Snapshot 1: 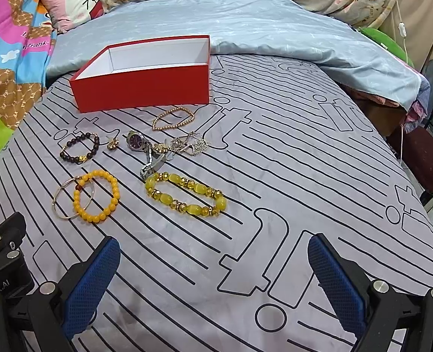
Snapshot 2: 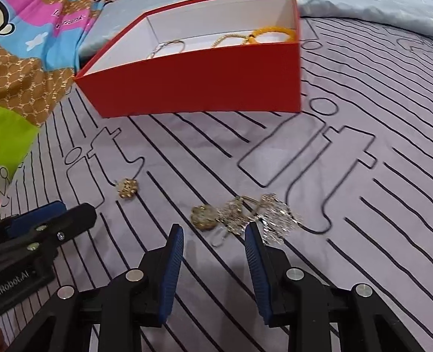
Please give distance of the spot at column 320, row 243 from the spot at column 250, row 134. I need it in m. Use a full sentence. As the crow flies, the spot at column 320, row 243 to the spot at column 250, row 134 is 0.099 metres.
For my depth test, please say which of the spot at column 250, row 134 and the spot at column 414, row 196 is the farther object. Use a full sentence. Between the spot at column 414, row 196 and the spot at column 250, row 134, the one that lies farther from the camera is the spot at column 250, row 134.
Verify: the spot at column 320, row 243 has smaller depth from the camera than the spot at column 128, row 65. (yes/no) Yes
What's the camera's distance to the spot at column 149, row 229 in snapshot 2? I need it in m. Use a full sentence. The spot at column 149, row 229 in snapshot 2 appears at a camera distance of 0.164 metres.
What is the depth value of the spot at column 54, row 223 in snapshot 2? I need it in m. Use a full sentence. The z-distance from the camera to the spot at column 54, row 223 in snapshot 2 is 0.115 metres.
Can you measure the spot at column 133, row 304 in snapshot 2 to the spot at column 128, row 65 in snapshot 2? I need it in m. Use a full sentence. The segment joining the spot at column 133, row 304 in snapshot 2 and the spot at column 128, row 65 in snapshot 2 has a length of 0.183 metres.
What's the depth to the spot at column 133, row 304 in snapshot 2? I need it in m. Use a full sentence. Along the camera's viewing axis, the spot at column 133, row 304 in snapshot 2 is 0.066 metres out.
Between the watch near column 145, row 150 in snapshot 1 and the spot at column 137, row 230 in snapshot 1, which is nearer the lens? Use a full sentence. Looking at the spot at column 137, row 230 in snapshot 1 and the watch near column 145, row 150 in snapshot 1, the camera sits closer to the spot at column 137, row 230 in snapshot 1.
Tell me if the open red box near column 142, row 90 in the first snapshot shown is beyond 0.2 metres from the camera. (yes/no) Yes
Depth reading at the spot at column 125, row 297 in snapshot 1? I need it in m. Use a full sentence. The camera sees the spot at column 125, row 297 in snapshot 1 at a depth of 0.168 metres.
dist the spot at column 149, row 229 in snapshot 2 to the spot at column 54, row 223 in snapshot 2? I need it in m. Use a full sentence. distance from the spot at column 149, row 229 in snapshot 2 to the spot at column 54, row 223 in snapshot 2 is roughly 0.070 metres
